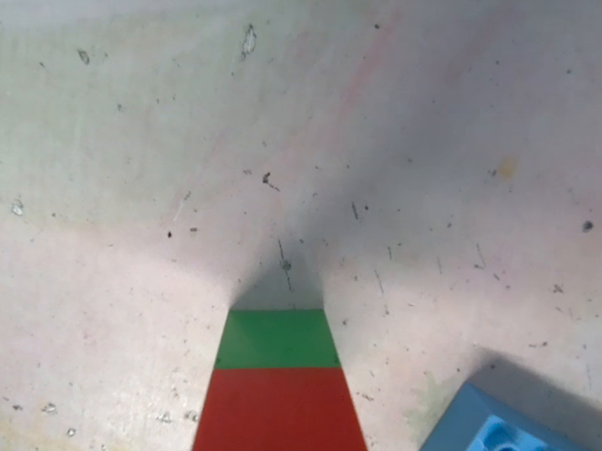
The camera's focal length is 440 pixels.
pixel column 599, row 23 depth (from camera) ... 14 centimeters
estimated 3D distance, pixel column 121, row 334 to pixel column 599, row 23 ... 17 centimeters
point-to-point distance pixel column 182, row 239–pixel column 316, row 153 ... 5 centimeters
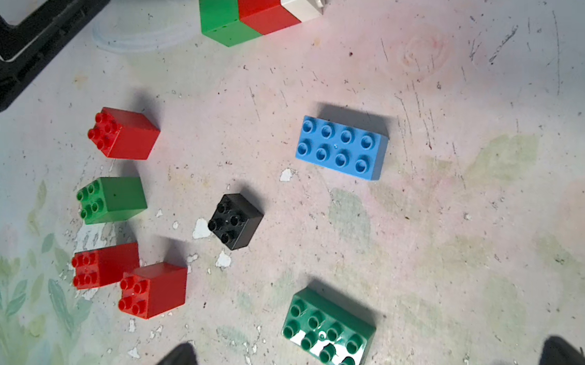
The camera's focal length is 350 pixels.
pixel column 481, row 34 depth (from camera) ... 22 centimeters
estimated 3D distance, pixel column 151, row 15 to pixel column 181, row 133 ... 13 centimeters
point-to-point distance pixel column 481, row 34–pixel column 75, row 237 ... 46 centimeters
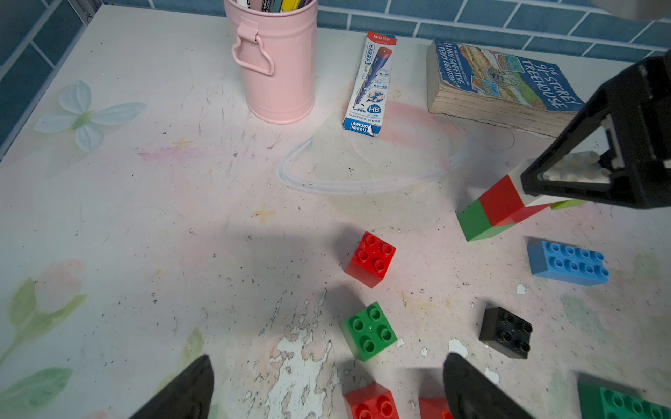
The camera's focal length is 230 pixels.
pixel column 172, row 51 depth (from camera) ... 36 centimeters
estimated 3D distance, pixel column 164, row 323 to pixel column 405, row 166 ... 31 centimeters
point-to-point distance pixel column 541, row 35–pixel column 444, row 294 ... 52 centimeters
